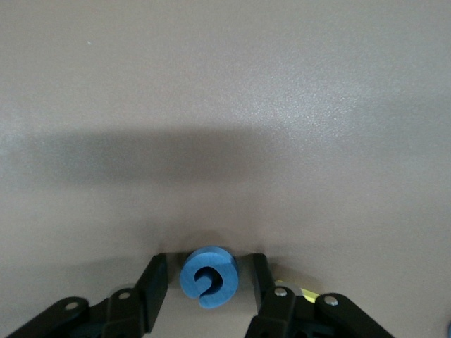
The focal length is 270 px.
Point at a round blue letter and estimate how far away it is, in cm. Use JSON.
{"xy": [210, 278], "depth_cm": 14.8}
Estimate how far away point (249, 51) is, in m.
0.14
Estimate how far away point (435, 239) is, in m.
0.15
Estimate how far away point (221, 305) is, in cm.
15.5
